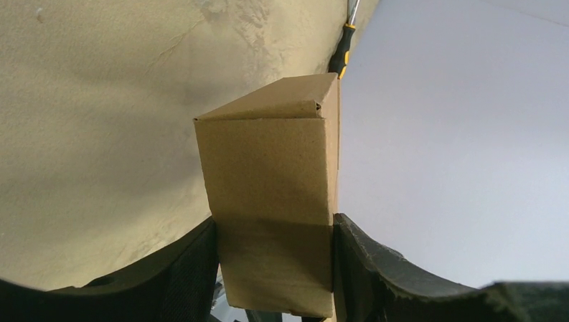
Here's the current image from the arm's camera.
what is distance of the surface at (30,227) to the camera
18.9 cm.
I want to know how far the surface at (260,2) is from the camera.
28.5 cm.
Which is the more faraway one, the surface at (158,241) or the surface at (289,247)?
The surface at (158,241).
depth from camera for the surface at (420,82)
68.0 cm.
